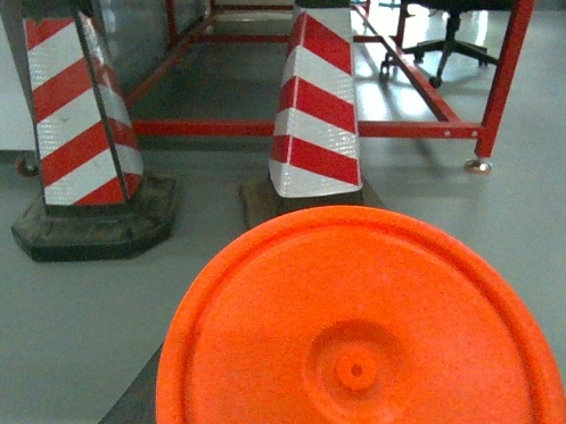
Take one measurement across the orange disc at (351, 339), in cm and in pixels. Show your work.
True size ≈ 5.4 cm
Endpoints: (166, 339), (543, 339)
Apparent size = 543 − 166 = 377 px
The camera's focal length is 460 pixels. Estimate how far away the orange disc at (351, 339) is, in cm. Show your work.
Depth = focal length × true size / apparent size = 460 × 5.4 / 377 = 6.6 cm
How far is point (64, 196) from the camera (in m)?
1.054
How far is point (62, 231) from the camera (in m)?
1.056
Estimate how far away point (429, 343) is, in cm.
6.5
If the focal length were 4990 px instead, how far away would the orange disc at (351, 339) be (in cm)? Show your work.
Depth = focal length × true size / apparent size = 4990 × 5.4 / 377 = 71.5 cm
